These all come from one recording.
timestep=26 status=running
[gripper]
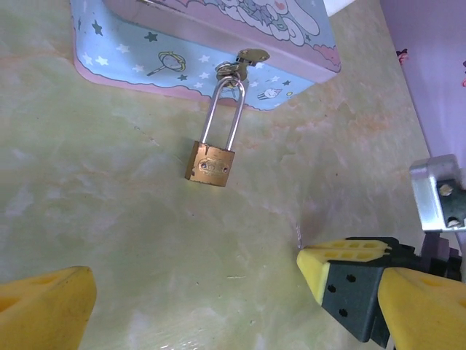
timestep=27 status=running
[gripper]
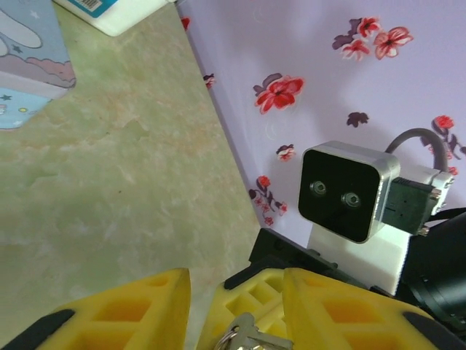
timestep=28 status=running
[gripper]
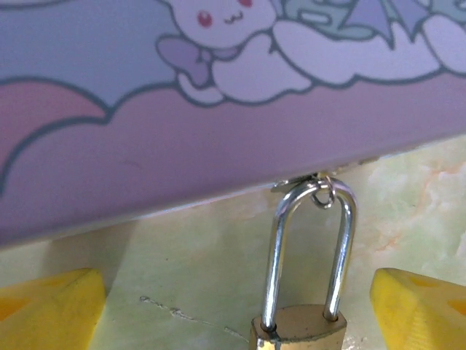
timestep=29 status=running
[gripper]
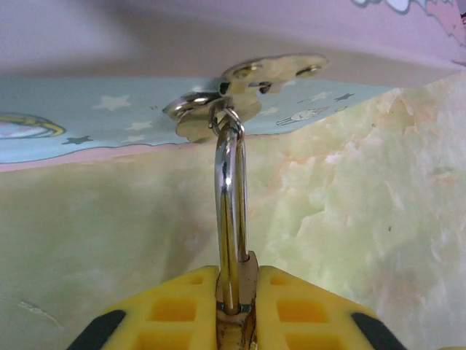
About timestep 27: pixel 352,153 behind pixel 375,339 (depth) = 86mm
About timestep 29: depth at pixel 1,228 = 73mm
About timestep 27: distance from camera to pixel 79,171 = 275mm
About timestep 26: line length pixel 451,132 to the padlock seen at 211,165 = 598mm
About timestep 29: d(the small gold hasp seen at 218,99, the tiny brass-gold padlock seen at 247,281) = 48mm
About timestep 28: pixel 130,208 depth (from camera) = 40mm
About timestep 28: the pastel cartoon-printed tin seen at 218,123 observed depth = 42mm
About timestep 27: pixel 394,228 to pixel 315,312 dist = 103mm
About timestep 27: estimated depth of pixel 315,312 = 61mm
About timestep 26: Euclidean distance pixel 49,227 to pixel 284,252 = 166mm
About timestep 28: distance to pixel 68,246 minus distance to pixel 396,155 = -31mm
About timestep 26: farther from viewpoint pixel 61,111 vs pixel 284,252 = pixel 284,252
